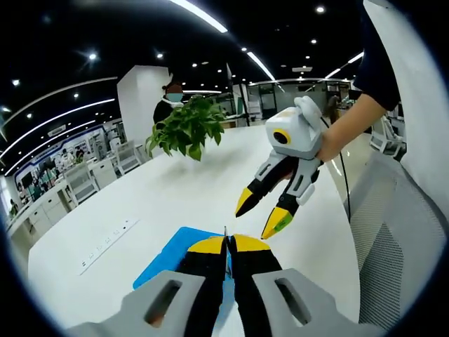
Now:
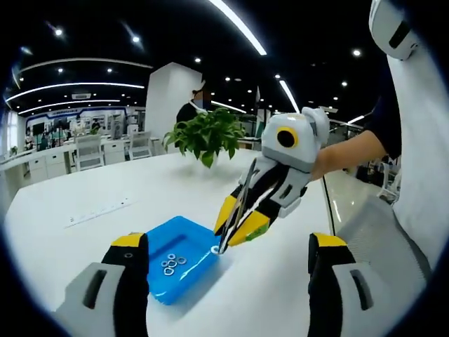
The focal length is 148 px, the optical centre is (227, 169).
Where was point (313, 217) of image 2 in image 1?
[320, 184]
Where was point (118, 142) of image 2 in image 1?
[105, 161]
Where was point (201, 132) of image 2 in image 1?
[181, 127]
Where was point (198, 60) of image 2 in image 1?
[160, 56]
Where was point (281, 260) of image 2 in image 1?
[301, 242]
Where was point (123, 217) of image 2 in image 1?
[130, 242]
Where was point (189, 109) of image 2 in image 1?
[163, 106]
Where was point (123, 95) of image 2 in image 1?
[96, 113]
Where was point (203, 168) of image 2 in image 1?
[192, 162]
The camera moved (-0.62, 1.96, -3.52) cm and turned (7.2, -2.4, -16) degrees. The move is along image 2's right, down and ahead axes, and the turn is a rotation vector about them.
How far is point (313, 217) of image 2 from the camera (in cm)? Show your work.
Match in image 1: (320, 184)
Lens distortion: too large to triangulate
Depth by eye ~ 40.9 cm
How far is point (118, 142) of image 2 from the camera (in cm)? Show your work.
Match in image 1: (105, 161)
Lens distortion: too large to triangulate
Depth by eye ~ 200.6 cm
